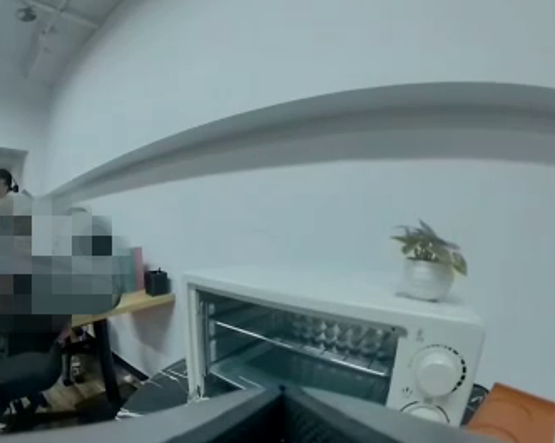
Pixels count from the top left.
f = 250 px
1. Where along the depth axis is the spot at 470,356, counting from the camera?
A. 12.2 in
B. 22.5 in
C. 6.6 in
C. 6.6 in
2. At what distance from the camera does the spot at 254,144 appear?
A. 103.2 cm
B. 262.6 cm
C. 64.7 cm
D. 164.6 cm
A. 103.2 cm
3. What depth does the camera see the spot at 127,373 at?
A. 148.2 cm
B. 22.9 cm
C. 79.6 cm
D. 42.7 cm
A. 148.2 cm
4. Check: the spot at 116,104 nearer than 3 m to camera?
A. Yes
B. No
A. Yes
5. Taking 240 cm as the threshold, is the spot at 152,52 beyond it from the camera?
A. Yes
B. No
B. No
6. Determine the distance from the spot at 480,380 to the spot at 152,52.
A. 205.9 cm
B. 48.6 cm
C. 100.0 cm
A. 205.9 cm
